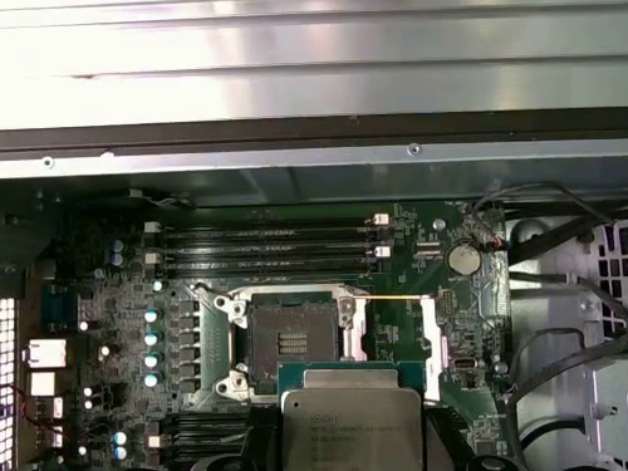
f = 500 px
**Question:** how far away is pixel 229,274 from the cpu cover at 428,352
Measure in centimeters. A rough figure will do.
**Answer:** 14

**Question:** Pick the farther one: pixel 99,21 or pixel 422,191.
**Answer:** pixel 99,21

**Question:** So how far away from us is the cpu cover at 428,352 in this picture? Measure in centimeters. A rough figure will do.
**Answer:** 32

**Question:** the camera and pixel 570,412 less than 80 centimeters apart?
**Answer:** Yes.

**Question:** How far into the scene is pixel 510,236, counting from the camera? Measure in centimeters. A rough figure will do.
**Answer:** 34

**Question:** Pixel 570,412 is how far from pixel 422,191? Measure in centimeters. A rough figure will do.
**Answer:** 18

